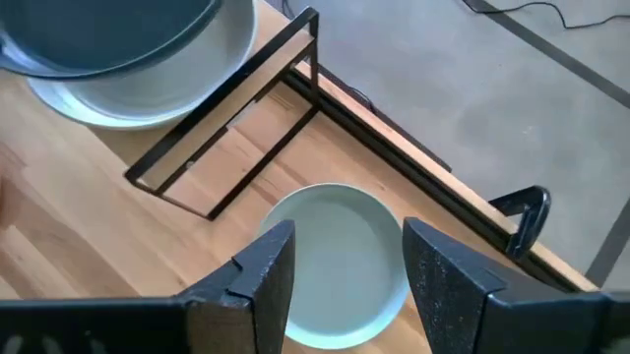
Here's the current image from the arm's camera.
**Question:** Is the camera closer to the spot at x=513, y=38 than to the pale blue-grey plate seen at x=330, y=261? Return JSON.
**Answer:** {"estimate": false}

**Question:** For this image, determine the depth of the spot at x=247, y=170. I need it in millimeters. Roughly is fine. Return JSON.
**Answer:** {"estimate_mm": 418}

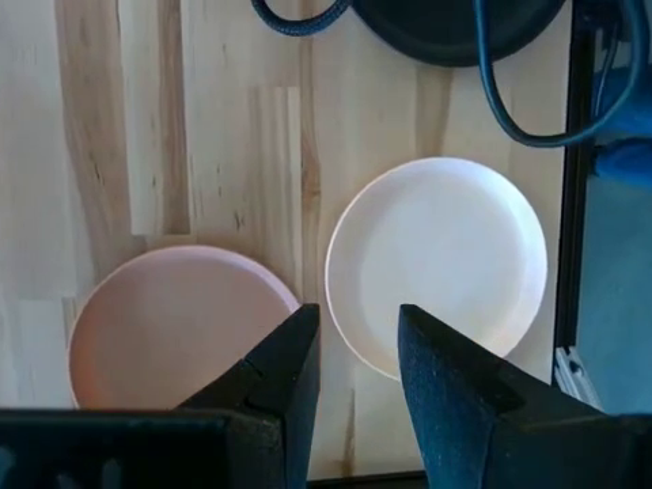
**Question:** Is the camera closer to the spot at x=476, y=364 than to the peach-pink plate seen at x=159, y=326? Return JSON.
**Answer:** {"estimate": true}

**Question:** For this image, determine the depth of the spot at x=345, y=356. I need it in millimeters. Roughly is fine. Return JSON.
**Answer:** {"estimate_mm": 374}

